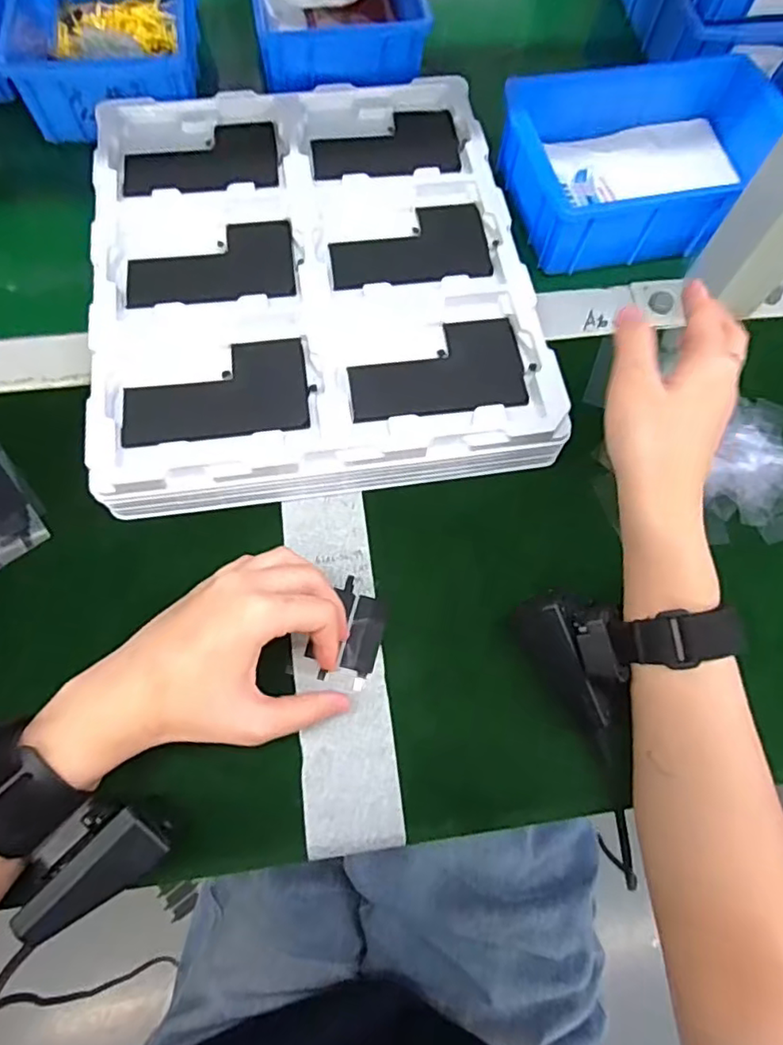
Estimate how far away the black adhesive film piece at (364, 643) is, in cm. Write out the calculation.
Opposite edges: (372, 598), (352, 691)
True size ≈ 5.4 cm
Size in the image = √((372 - 352)² + (691 - 598)²) = 95 px
Focal length ≈ 600 px
Distance from the camera = focal length × true size / size in the image = 600 × 5.4 / 95 = 34.1 cm
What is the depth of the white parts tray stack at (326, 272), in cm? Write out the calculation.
Opposite edges: (87, 400), (571, 403)
True size ≈ 32.7 cm
Size in the image = √((571 - 87)² + (403 - 400)²) = 484 px
Distance from the camera = focal length × true size / size in the image = 600 × 32.7 / 484 = 40.5 cm
